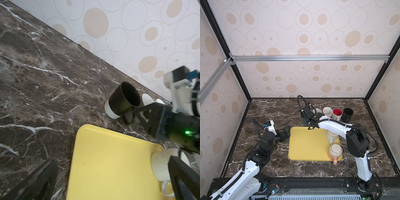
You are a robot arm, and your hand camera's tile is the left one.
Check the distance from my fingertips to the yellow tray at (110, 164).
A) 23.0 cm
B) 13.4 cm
A) 23.0 cm
